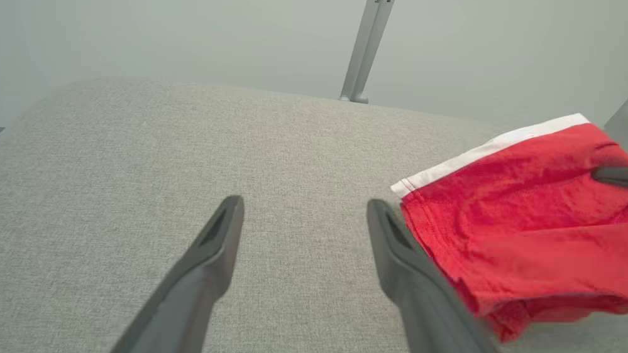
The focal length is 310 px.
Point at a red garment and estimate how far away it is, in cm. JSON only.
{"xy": [550, 243], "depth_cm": 20.7}
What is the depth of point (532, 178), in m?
0.23
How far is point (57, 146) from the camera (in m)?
0.30
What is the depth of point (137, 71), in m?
0.66
